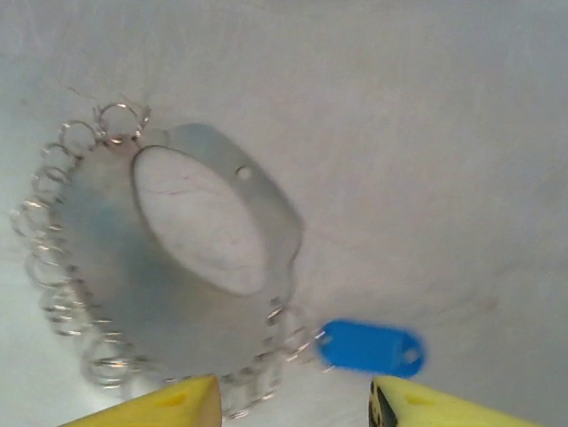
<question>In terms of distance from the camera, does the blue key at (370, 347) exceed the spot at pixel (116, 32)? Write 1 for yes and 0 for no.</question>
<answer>0</answer>
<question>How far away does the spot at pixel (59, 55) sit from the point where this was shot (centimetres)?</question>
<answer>30.7</answer>
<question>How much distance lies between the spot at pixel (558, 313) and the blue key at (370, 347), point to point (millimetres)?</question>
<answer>85</answer>
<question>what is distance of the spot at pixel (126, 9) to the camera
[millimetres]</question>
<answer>310</answer>
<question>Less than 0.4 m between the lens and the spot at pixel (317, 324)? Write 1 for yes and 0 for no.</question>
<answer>1</answer>
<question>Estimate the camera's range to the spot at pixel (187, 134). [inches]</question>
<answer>10.3</answer>
